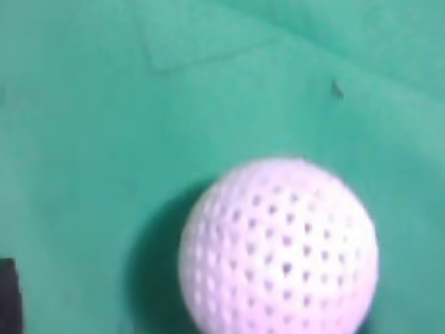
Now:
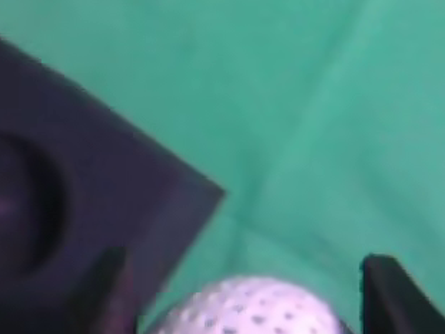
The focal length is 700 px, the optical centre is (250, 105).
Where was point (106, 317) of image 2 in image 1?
on the gripper
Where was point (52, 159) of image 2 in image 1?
out of view
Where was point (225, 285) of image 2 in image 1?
moved
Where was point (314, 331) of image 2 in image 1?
moved
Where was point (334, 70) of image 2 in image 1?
out of view
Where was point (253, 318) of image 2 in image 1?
moved
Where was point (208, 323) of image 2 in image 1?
moved
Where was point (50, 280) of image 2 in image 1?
out of view
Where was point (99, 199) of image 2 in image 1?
out of view
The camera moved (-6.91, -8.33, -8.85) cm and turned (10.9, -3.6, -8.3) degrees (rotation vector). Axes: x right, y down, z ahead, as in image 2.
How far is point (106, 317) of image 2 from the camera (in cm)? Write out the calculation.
Same point in image 1: it moves with the camera, so can't triangulate
Depth by eye ≈ 9.3 cm
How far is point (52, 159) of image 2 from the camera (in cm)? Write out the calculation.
Same point in image 1: out of view, so can't triangulate
Depth by eye ≈ 20.9 cm
